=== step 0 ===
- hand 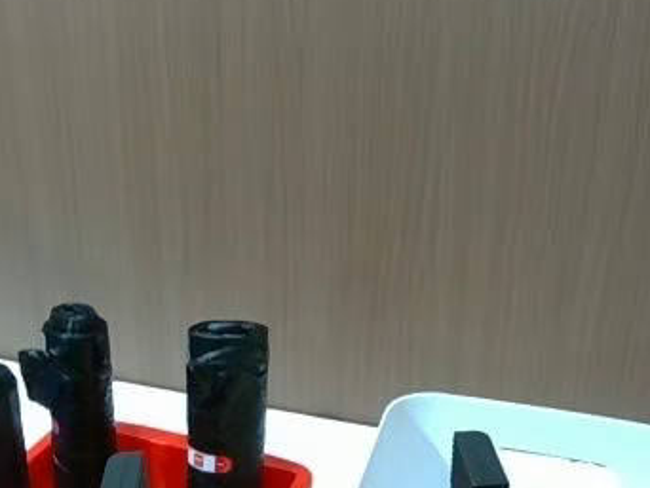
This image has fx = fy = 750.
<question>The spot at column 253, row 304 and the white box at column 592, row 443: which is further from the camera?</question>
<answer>The farther one is the spot at column 253, row 304.</answer>
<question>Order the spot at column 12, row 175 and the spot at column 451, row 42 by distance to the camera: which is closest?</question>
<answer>the spot at column 451, row 42</answer>
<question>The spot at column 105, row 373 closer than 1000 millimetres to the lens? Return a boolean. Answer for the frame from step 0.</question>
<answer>true</answer>
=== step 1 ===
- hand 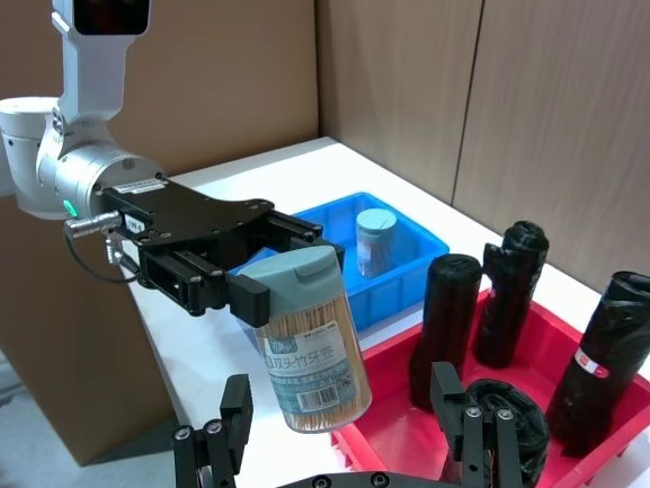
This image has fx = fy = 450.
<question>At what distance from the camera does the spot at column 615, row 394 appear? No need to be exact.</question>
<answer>About 351 millimetres.</answer>
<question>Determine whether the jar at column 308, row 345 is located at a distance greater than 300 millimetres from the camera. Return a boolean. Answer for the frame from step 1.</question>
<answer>false</answer>
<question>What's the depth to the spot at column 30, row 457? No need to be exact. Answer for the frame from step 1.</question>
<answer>Depth: 1085 millimetres.</answer>
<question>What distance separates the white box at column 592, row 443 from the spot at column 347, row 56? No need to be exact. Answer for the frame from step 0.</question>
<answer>Looks like 307 millimetres.</answer>
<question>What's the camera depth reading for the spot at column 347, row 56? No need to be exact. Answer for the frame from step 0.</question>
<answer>The camera is 547 millimetres from the spot at column 347, row 56.</answer>
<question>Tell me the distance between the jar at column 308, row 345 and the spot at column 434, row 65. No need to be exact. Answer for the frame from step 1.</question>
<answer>Straight line: 590 millimetres.</answer>
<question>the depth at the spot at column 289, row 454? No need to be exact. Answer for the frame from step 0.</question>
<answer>It's about 599 millimetres away.</answer>
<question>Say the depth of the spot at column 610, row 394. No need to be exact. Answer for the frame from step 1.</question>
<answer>Somewhere near 351 millimetres.</answer>
